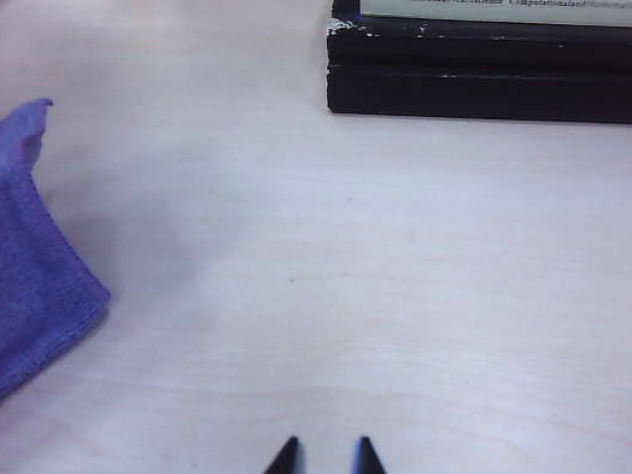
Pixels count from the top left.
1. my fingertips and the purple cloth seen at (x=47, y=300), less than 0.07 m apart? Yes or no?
No
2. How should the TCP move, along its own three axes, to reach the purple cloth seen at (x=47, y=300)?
Left: 0.118 m, down: 0.049 m, forward: 0.098 m
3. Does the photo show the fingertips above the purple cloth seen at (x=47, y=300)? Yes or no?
No
